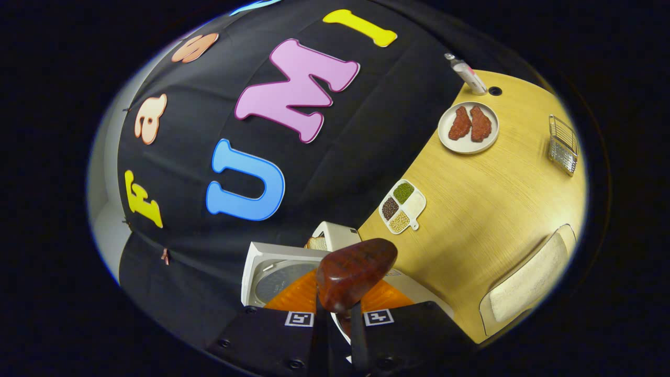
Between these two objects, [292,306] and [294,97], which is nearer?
[292,306]

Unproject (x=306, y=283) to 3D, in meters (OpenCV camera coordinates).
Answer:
(-0.021, 0.074, 0.104)

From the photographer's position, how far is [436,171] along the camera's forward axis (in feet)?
1.440

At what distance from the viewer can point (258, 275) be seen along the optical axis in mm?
261

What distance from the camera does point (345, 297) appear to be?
74mm

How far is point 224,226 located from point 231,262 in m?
0.224

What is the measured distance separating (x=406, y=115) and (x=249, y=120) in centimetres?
54.9

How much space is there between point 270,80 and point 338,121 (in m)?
0.277

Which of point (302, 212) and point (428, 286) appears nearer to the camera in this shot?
point (428, 286)

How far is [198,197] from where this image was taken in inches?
19.58

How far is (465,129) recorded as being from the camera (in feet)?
1.127

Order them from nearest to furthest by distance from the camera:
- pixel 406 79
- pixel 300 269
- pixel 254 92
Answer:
1. pixel 300 269
2. pixel 254 92
3. pixel 406 79

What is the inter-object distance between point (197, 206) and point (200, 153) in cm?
24.6

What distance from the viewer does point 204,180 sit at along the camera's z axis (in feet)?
1.579

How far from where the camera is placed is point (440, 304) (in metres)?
0.237

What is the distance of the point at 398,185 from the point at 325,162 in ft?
0.871

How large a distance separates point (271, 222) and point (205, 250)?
15.60 inches

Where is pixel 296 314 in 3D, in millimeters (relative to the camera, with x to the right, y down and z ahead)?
(-20, 70, 62)

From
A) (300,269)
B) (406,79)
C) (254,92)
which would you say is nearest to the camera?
(300,269)

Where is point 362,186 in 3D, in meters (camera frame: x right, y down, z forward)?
(0.104, -0.028, 0.640)

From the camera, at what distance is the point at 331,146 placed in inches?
21.30

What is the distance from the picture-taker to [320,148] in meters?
0.537
